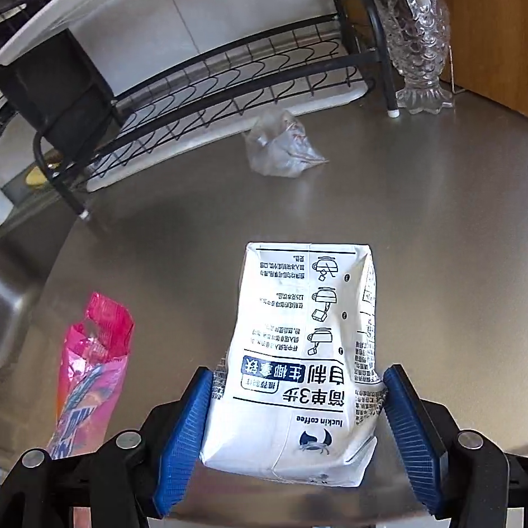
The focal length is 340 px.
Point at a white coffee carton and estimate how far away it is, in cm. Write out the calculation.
Location: (308, 363)
Opposite edges: (230, 346), (377, 373)
Span in pixels = √((377 - 230)² + (373 - 346)²) = 149 px
Real span ≈ 5.0 cm
Distance = focal length · real span / span in pixels = 340 · 5.0 / 149 = 11.4 cm
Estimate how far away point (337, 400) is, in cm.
10.2
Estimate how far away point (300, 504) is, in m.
0.147
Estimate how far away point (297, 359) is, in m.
0.111
